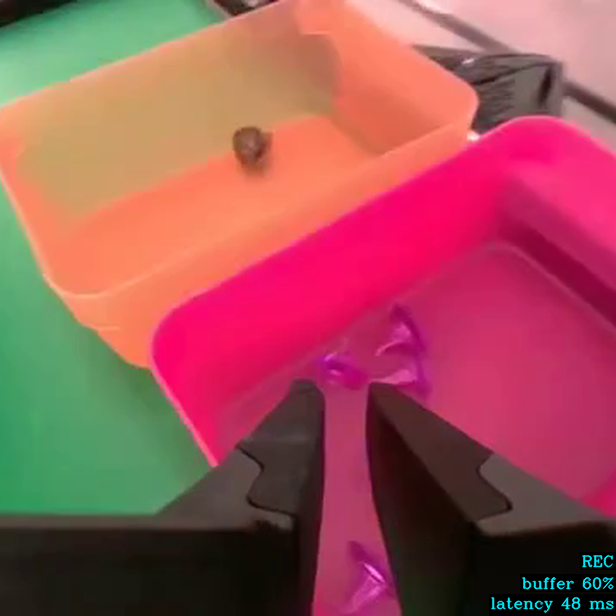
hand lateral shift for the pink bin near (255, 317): left 0.024 metres
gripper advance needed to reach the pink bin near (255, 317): 0.097 metres
